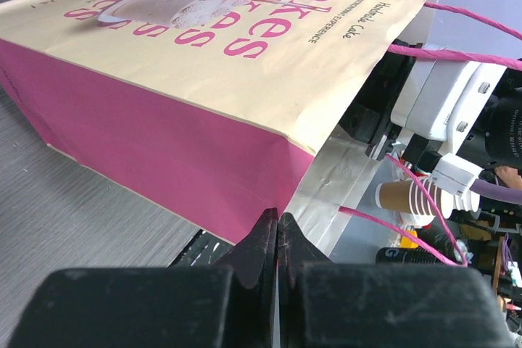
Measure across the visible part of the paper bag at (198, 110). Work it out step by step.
True size ≈ 11.0 cm
Opposite edges: (198, 26), (198, 225)
Size in pixels = 225 - 26 = 199 px
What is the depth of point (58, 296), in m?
0.031
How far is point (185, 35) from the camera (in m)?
0.157
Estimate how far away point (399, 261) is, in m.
0.748
